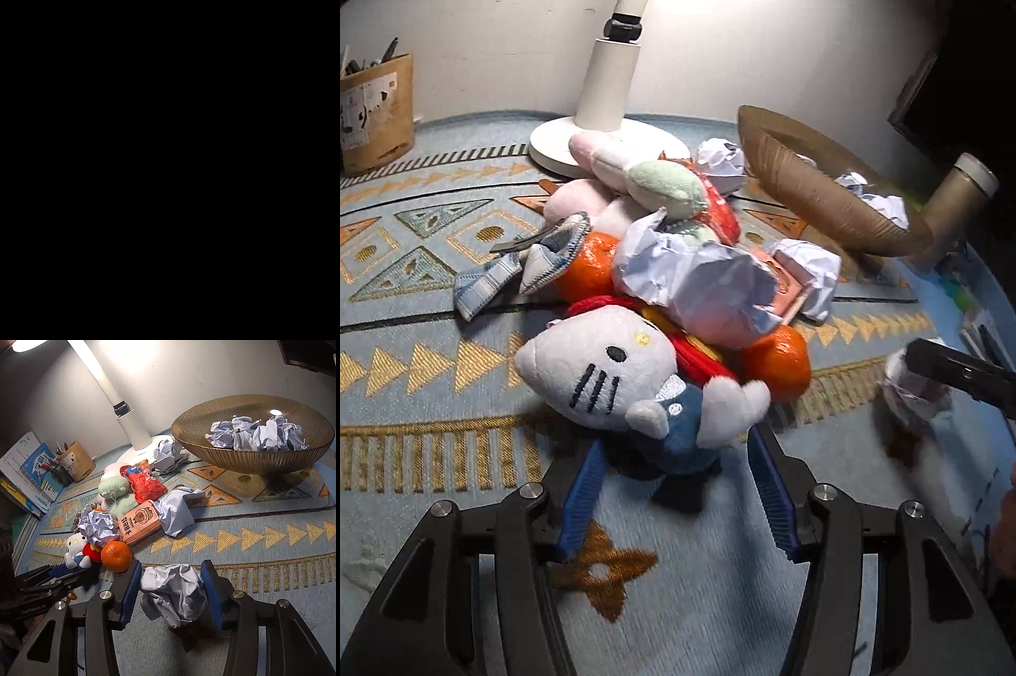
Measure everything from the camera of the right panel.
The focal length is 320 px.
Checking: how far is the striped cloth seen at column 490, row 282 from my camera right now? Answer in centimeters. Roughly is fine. 13 cm.
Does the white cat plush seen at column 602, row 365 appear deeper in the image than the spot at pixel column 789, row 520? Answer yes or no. Yes.
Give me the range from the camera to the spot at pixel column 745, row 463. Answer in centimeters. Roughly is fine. 14 cm.
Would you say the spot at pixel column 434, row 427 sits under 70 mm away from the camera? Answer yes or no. No.
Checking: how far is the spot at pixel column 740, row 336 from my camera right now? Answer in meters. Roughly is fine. 0.13 m.
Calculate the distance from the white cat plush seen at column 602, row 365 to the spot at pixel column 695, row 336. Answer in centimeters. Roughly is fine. 4 cm.
